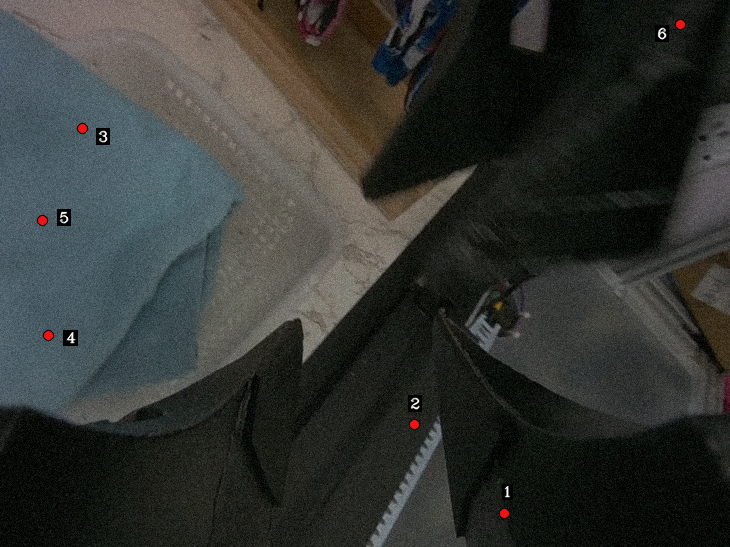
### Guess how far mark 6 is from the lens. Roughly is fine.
The camera is separated from mark 6 by 11 centimetres.

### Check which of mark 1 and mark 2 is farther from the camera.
In terms of distance to the camera, between mark 1 and mark 2 the larger belongs to mark 2.

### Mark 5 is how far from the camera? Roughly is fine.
From where the picture was taken, mark 5 is about 29 centimetres away.

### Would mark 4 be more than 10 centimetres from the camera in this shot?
Yes.

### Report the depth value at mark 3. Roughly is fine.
The distance from the camera to mark 3 comes out to 30 centimetres.

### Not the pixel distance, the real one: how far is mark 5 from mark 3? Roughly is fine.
Mark 5 and mark 3 are 7 centimetres apart.

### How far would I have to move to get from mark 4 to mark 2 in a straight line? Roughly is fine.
As the crow flies, mark 4 to mark 2 is 34 centimetres.

